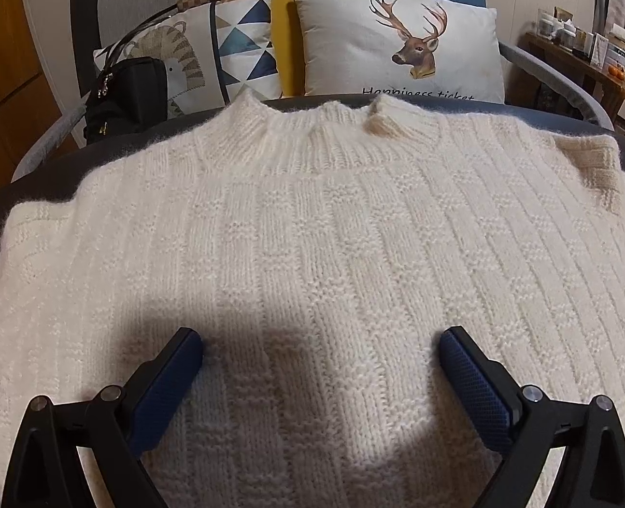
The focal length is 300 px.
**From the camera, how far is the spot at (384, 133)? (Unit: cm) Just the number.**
17.9

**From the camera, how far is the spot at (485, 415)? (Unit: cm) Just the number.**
6.6

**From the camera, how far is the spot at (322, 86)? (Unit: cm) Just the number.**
57.4

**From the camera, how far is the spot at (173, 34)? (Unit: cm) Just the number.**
47.2

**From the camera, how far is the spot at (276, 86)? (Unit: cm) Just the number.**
59.5

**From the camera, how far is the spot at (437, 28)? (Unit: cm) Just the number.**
47.1

